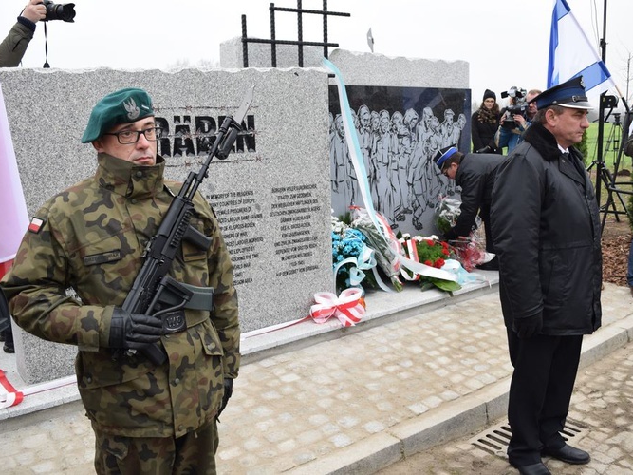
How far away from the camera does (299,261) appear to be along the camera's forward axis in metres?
5.46

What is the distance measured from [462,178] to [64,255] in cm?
539

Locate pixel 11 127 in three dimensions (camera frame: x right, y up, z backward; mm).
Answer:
(-1915, 690, -3952)

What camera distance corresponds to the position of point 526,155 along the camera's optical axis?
123 inches

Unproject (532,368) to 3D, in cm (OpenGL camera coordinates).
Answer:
(114, -68, -324)

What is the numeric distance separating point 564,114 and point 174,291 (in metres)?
2.19

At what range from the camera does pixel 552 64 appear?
21.0 feet

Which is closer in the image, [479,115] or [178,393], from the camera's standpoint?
[178,393]

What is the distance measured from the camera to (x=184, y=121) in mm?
4699

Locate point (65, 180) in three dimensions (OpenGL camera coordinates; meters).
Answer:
(-1.67, 0.38, -4.19)

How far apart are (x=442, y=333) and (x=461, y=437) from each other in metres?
1.51

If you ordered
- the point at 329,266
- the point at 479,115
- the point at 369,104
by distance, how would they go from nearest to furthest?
1. the point at 329,266
2. the point at 369,104
3. the point at 479,115

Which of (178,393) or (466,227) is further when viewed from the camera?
(466,227)

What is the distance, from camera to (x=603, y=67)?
6013mm

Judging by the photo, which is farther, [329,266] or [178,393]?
[329,266]

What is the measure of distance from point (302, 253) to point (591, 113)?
2.79 m

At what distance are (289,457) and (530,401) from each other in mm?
1327

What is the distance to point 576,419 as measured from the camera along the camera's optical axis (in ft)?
13.3

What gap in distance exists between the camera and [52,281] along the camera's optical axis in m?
2.09

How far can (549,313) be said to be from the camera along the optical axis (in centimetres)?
313

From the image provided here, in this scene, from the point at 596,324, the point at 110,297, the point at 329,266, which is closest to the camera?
the point at 110,297

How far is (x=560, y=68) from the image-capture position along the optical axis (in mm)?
6329

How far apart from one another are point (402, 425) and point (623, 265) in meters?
4.91
